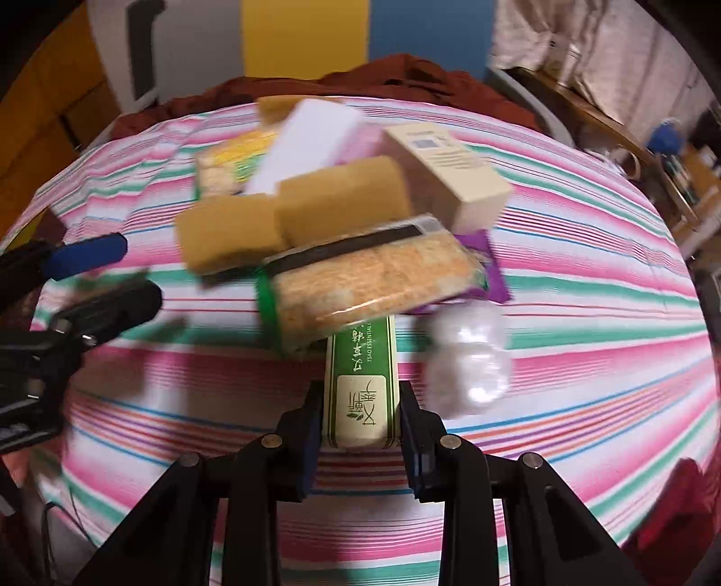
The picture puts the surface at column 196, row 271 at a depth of 13 cm.
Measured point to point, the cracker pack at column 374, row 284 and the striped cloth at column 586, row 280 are 21 cm apart.
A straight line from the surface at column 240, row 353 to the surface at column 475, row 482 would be 13 cm long.
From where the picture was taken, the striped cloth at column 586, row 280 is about 18 cm away.
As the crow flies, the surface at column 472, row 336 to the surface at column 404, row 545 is 11 cm.
